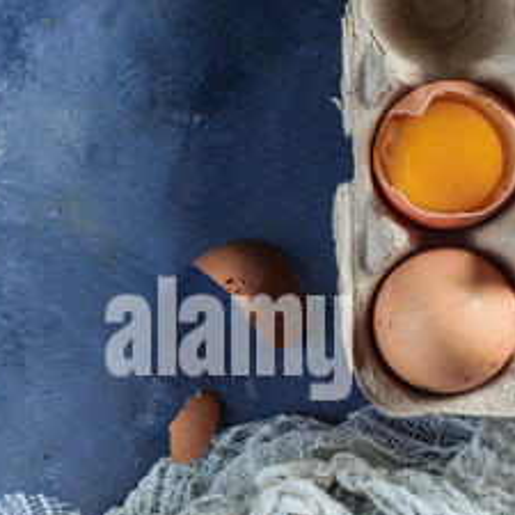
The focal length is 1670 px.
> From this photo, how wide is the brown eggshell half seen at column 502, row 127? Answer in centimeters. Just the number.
4.4
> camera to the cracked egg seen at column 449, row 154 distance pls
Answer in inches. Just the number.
19.1
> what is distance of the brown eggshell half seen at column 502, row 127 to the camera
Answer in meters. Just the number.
0.485
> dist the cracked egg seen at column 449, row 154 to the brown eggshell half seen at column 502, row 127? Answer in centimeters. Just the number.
1.7
